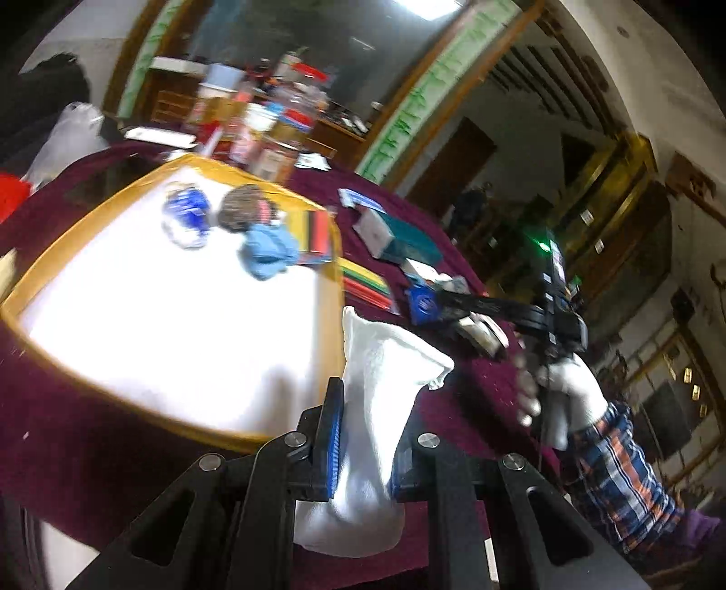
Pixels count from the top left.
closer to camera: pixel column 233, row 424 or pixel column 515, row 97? Pixel column 233, row 424.
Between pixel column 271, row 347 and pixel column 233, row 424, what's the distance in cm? ~7.4 cm
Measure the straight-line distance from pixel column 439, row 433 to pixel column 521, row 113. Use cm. Somewhere around 492.3 cm.
